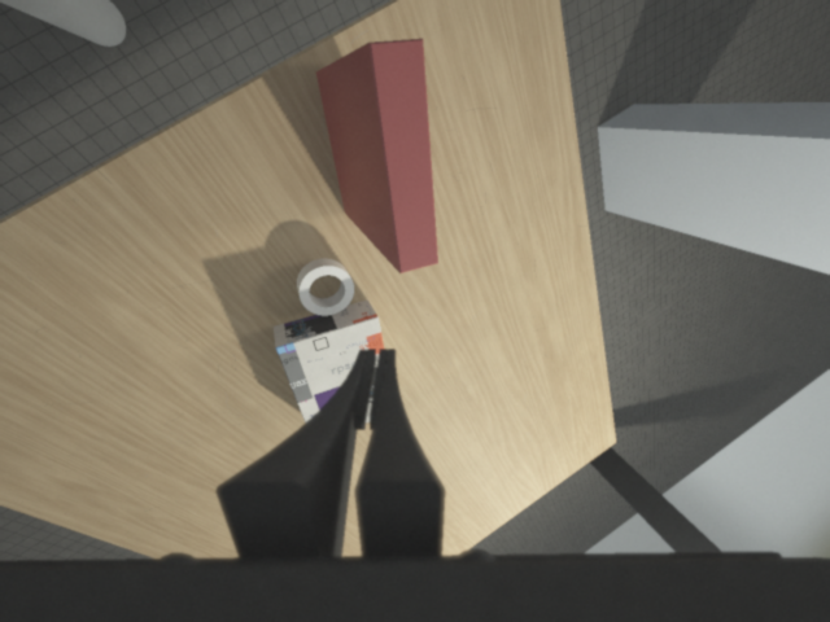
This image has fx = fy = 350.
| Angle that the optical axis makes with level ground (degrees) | 53 |
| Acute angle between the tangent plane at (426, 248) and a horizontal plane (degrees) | 0 |
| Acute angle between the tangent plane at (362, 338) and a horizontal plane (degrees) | 0 |
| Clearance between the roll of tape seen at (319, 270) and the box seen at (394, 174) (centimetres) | 4.4 |
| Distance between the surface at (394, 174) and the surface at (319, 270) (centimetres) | 15.6 |
